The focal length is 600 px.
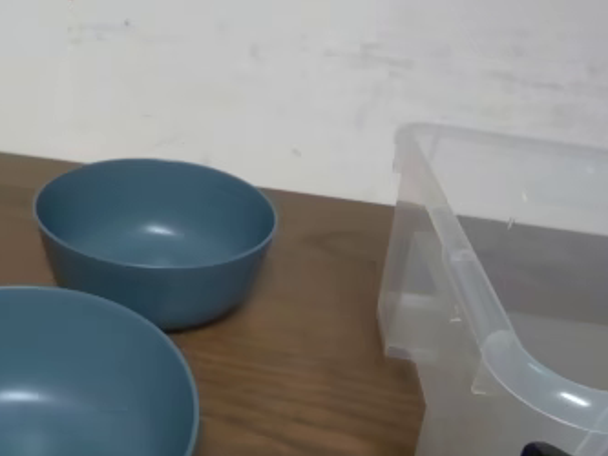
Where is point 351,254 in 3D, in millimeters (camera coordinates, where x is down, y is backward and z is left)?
(23, -524, -39)

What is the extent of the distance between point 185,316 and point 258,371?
5.8 centimetres

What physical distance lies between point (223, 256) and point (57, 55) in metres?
0.27

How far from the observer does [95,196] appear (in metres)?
0.44

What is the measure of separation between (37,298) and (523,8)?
0.47 metres

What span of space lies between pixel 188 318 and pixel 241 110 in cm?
26.7

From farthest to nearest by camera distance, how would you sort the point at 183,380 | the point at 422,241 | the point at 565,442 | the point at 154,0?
1. the point at 154,0
2. the point at 422,241
3. the point at 183,380
4. the point at 565,442

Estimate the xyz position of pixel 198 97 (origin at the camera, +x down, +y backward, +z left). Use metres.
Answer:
(-0.125, -0.571, 0.103)

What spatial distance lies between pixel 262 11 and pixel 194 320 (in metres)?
0.30

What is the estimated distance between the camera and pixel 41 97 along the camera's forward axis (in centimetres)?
56.4

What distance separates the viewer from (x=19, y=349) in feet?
0.95

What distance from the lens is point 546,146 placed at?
0.41 m

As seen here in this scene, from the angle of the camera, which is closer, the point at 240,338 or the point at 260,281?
the point at 240,338

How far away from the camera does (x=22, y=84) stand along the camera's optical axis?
21.94 inches

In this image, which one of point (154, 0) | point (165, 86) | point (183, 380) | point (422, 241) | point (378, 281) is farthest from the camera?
point (165, 86)

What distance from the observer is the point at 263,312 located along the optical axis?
422 millimetres

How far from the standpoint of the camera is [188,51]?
0.55 metres

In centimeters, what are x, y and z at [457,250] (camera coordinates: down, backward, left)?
(1.0, -26.3, -6.4)

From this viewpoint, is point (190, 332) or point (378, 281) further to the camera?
point (378, 281)

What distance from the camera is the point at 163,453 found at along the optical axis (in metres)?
0.25

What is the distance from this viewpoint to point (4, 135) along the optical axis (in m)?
0.58

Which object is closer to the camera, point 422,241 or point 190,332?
point 422,241

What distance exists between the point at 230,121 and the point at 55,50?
7.04 inches
